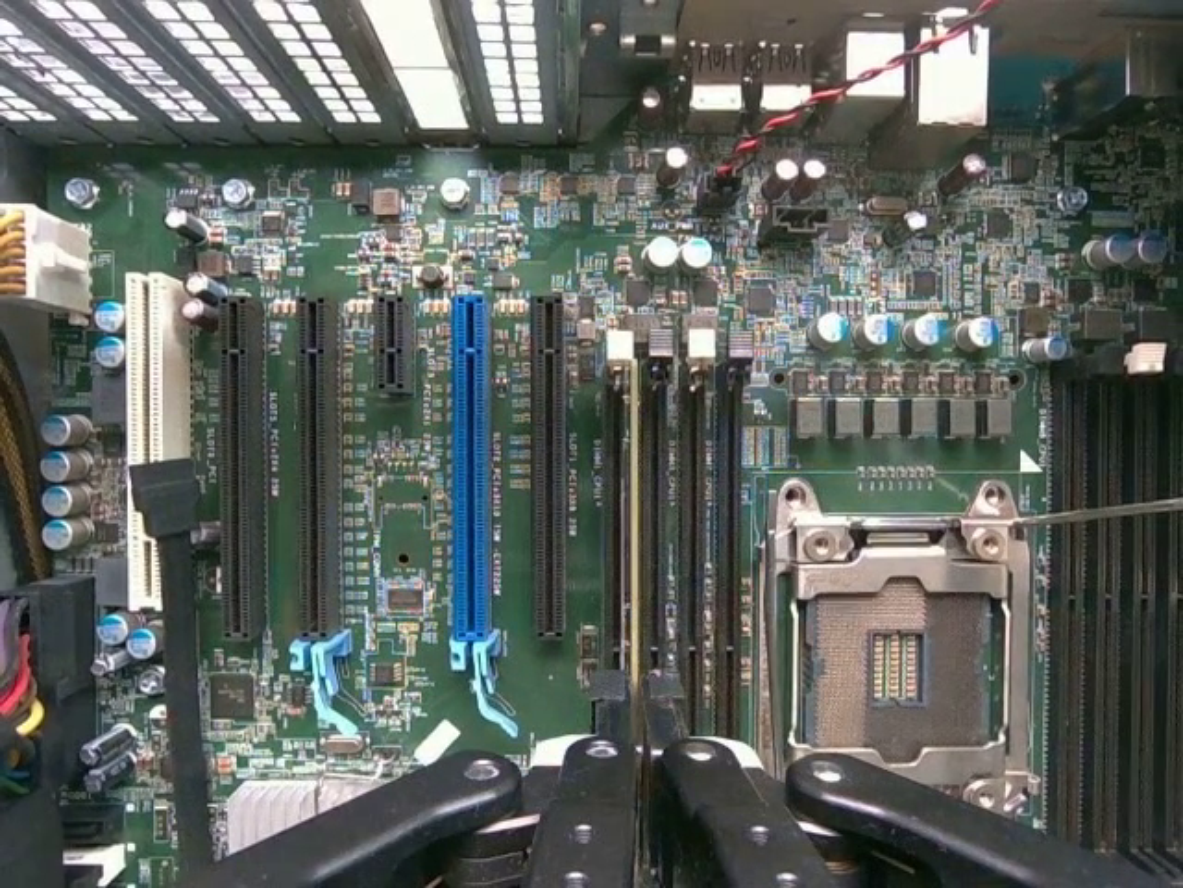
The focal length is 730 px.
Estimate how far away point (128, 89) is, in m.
0.166
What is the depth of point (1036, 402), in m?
0.201
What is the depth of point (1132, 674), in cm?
20.2
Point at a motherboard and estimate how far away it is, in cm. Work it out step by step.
Position in the image: (531, 420)
Edge pixels: (52, 519), (1049, 489)
Span in the image = √((1049 − 52)² + (519 − 489)²) = 997 px
Actual span ≈ 27.1 cm
Distance from the camera = focal length × actual span ÷ span in the image = 730 × 27.1 ÷ 997 = 19.8 cm
